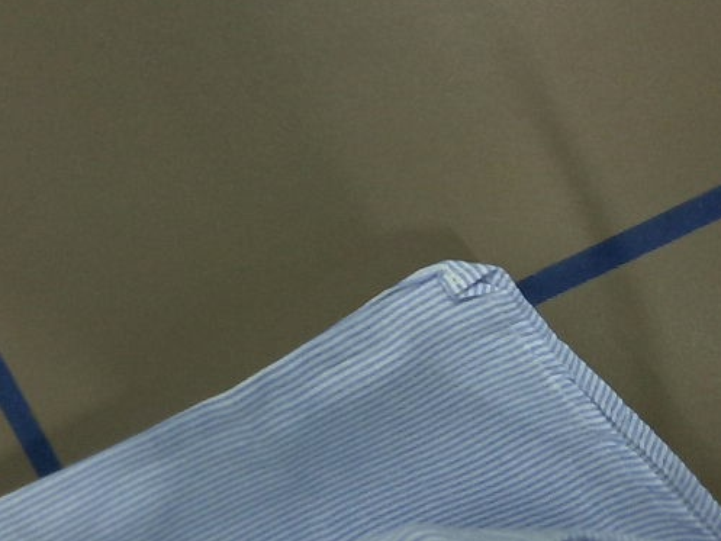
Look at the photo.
depth at the surface at 567,118 = 20.8 cm
depth at the surface at 711,87 = 20.1 cm
depth at the surface at 634,96 = 20.4 cm
depth at the surface at 205,289 = 23.0 cm
depth at the surface at 293,241 = 22.5 cm
depth at the surface at 45,68 = 23.0 cm
the surface at 711,332 depth from viewpoint = 20.9 cm
